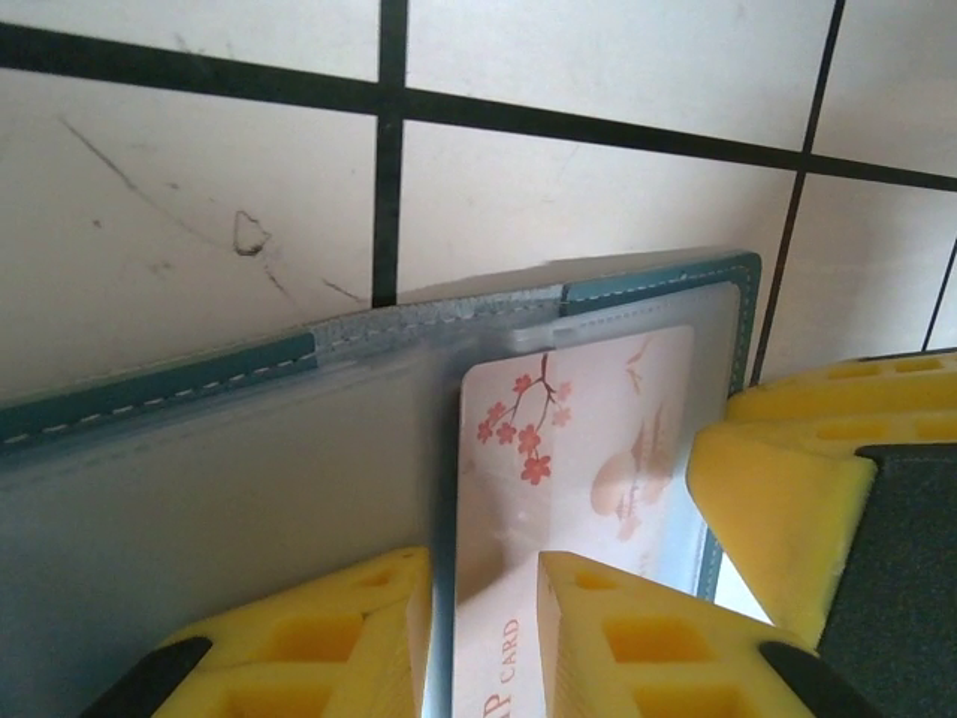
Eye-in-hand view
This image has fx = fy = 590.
### Quick one: lateral offset from the jaws to the card holder seen at (171, 494), in inches?
left 1.5

